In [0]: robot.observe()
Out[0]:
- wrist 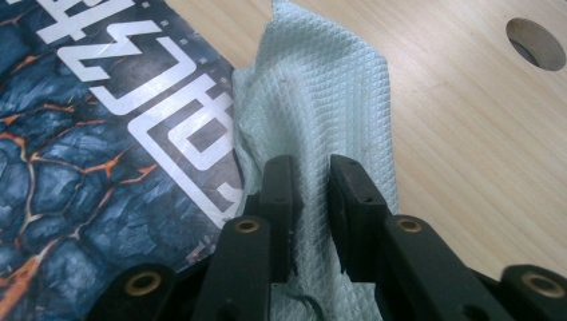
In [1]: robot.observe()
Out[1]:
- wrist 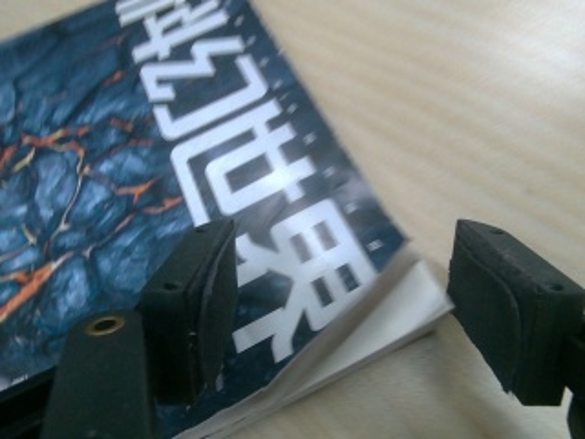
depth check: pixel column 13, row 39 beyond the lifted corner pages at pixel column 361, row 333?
yes
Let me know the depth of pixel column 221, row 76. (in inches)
5.9 in
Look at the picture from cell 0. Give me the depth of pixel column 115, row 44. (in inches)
4.9 in
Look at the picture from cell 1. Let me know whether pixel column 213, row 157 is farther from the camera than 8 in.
no
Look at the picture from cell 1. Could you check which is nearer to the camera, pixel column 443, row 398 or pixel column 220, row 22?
pixel column 443, row 398
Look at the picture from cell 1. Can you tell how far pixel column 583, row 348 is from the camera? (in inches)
2.4 in
